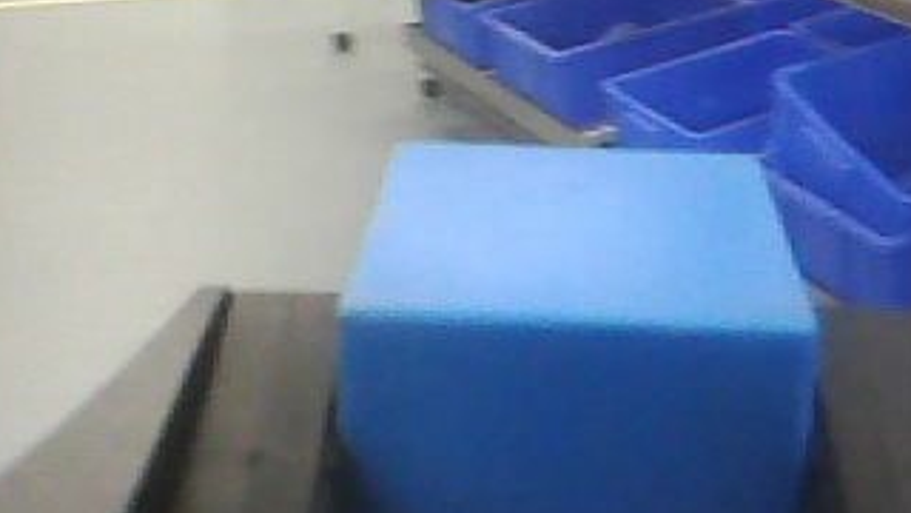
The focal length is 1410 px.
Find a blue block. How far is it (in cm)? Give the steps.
Position in the image: (576, 329)
Endpoints: (339, 421), (806, 435)
Span in the image = sqrt((806 - 339)^2 + (435 - 421)^2) = 467 px
Real span: about 3.1 cm
Distance = focal length * real span / span in the image = 1410 * 3.1 / 467 = 9.4 cm
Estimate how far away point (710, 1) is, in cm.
307.2
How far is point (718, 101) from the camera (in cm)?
266.8
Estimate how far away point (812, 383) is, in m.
0.10
